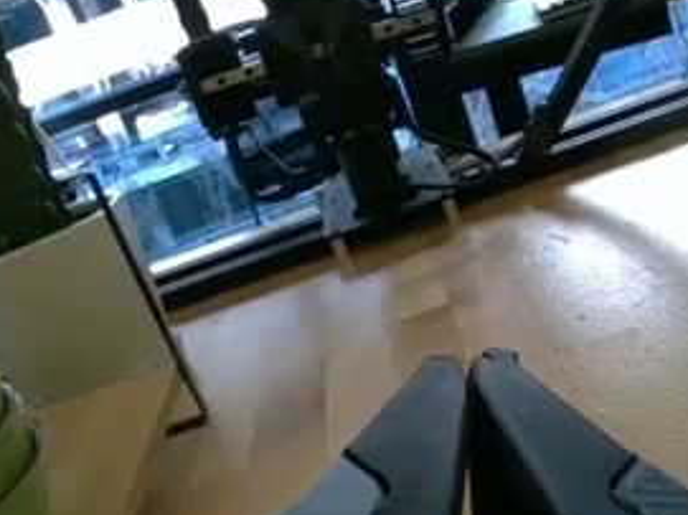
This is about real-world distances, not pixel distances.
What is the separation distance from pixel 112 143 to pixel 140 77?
29.1 centimetres

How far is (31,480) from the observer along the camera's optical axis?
0.328m

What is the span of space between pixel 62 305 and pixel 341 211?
0.974 feet

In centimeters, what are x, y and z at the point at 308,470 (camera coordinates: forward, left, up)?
(45.2, 1.9, -11.6)

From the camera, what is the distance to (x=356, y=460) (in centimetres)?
7.3

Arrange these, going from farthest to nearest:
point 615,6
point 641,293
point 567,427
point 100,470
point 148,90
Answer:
point 148,90 > point 615,6 > point 641,293 > point 100,470 > point 567,427

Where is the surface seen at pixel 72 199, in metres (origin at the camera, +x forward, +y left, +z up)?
(0.630, 0.204, 0.044)

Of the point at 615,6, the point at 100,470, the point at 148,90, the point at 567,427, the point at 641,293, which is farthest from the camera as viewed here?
the point at 148,90

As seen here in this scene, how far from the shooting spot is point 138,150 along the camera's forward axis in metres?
3.361

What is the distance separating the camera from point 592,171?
0.721m

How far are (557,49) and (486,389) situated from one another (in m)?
1.088

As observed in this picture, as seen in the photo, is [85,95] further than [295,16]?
Yes

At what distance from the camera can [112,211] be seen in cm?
56.6

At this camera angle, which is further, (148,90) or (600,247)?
(148,90)

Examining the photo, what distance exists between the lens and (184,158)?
3360 millimetres

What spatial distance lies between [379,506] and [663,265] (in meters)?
0.495

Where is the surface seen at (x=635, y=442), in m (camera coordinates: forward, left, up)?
(0.373, -0.135, -0.085)

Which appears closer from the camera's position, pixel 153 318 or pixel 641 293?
pixel 641 293

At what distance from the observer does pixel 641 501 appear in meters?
0.064

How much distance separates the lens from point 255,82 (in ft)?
1.966

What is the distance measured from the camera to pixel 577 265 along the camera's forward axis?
1.842 feet

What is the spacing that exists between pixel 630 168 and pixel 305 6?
310mm

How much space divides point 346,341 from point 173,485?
0.523 feet
